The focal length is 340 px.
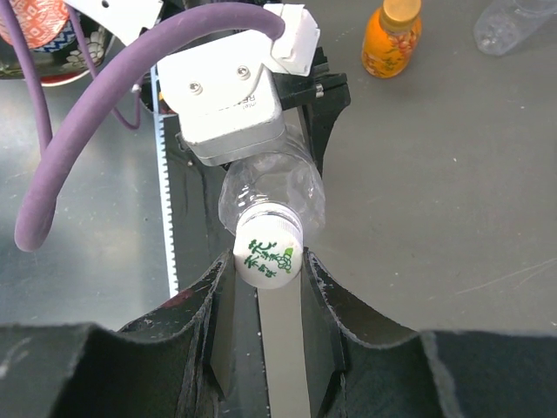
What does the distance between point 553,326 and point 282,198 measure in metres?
0.451

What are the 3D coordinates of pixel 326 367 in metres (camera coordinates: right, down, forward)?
(0.009, 0.030, 0.066)

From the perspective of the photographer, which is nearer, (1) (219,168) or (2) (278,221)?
(2) (278,221)

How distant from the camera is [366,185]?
0.464m

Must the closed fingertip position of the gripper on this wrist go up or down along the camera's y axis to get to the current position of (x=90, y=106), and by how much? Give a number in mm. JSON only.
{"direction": "up", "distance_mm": 46}

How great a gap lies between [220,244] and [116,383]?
0.459 meters

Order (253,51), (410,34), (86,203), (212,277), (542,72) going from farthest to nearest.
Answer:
(86,203) > (542,72) > (410,34) > (253,51) > (212,277)

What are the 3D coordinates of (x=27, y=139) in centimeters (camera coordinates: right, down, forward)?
(-40.7, -11.7, 54.7)

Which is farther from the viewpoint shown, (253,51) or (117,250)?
(117,250)

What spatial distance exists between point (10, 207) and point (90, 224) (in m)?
0.151

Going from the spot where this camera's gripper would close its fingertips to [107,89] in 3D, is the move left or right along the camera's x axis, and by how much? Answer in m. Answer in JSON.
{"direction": "left", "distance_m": 0.038}

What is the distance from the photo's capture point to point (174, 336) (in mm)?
61

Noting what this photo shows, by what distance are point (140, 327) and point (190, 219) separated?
437mm

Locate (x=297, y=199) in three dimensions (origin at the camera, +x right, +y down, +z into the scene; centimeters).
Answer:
(0.9, -0.6, 17.1)

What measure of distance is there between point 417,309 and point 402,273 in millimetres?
50

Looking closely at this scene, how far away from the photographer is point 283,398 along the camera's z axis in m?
0.472

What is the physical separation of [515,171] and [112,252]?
0.575m

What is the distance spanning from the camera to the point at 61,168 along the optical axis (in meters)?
0.088

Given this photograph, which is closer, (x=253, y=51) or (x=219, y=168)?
(x=253, y=51)

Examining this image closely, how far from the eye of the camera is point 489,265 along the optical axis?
0.435 meters

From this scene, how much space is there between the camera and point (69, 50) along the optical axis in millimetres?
492

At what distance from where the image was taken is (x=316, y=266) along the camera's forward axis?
0.405 ft

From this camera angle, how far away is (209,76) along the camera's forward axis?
133mm

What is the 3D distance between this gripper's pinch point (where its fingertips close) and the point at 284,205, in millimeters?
25

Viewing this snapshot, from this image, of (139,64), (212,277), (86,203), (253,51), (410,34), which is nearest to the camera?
(139,64)

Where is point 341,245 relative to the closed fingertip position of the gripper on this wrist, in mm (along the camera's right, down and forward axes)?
(90, 25, 318)

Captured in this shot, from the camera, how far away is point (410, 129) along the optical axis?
458 millimetres
